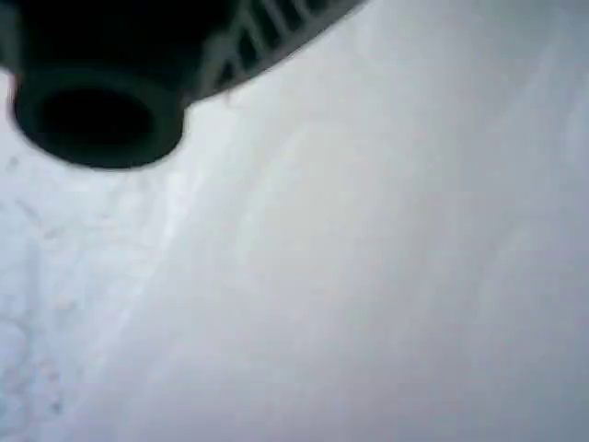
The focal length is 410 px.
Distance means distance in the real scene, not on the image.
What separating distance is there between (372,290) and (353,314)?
0.020m

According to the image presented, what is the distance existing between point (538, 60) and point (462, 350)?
0.188m

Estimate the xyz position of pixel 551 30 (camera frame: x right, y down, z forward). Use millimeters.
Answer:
(149, -114, 249)

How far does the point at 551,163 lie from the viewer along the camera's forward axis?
26.1 centimetres

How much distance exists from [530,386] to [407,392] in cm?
8.5

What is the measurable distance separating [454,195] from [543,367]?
5.34 inches

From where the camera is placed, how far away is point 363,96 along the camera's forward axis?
0.248 metres

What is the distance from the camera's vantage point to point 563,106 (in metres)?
0.257

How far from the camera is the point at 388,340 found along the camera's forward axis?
27.2 cm

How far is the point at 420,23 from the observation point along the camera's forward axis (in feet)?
0.798

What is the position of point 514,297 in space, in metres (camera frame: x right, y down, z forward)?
(0.138, 0.050, 0.273)

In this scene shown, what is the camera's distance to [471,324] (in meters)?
0.274

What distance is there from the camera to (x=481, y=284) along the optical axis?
0.270 meters

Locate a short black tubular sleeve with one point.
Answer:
(97,121)

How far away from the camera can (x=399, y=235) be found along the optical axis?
262 millimetres
